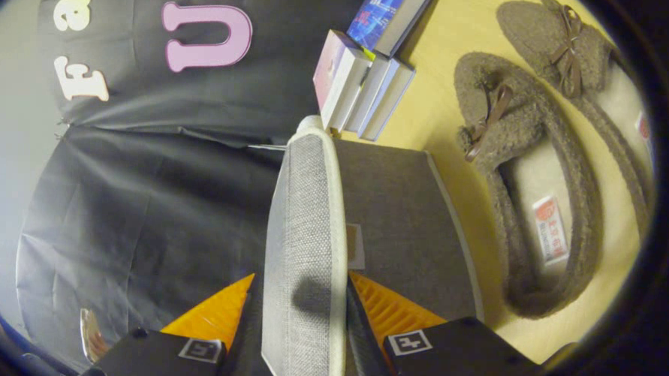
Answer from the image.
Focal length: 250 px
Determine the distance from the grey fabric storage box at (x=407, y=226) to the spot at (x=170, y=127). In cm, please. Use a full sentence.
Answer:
Measured point to point, the grey fabric storage box at (x=407, y=226) and the spot at (x=170, y=127) are 106.0 centimetres apart.
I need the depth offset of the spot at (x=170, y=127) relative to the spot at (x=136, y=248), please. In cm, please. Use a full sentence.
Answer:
Relative to the camera, the spot at (x=170, y=127) is deeper than the spot at (x=136, y=248) by 27.7 centimetres.
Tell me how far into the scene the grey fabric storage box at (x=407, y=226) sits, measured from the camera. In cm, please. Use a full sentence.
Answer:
From the viewpoint of this photo, the grey fabric storage box at (x=407, y=226) is 20.6 centimetres away.
